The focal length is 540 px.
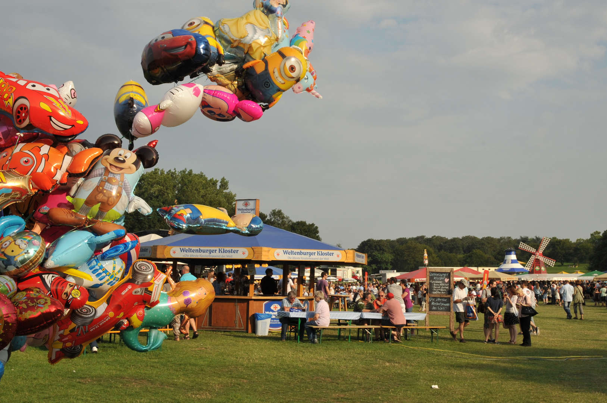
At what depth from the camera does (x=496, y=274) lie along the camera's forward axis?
122 ft

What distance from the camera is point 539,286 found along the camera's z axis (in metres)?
38.9

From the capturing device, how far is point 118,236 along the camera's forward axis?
4.45 metres

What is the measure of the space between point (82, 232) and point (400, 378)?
248 inches

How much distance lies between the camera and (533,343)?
14.1 m

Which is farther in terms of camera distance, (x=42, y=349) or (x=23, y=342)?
(x=42, y=349)

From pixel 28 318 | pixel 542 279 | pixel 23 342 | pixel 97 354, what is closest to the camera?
pixel 28 318

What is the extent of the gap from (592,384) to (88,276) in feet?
25.9

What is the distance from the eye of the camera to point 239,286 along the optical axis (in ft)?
52.2

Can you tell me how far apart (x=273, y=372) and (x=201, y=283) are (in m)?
4.11

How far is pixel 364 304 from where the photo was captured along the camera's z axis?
16141 millimetres

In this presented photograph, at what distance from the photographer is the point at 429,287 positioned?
14.9m

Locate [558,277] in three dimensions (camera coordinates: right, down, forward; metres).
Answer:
(22.79, 6.79, 48.59)

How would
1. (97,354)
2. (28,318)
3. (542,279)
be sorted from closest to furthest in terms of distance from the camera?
(28,318) → (97,354) → (542,279)

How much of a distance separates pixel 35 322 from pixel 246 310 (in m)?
11.4

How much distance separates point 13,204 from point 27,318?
115 cm

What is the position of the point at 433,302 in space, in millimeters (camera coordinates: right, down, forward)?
(3576, 2772, 14922)

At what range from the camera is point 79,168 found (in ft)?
14.6

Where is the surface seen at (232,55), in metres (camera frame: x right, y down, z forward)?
(-0.72, -1.49, 5.52)

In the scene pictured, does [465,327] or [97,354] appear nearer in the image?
[97,354]

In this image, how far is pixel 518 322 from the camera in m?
13.7

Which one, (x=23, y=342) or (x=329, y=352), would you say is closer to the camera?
(x=23, y=342)

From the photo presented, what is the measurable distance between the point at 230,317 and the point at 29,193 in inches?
453
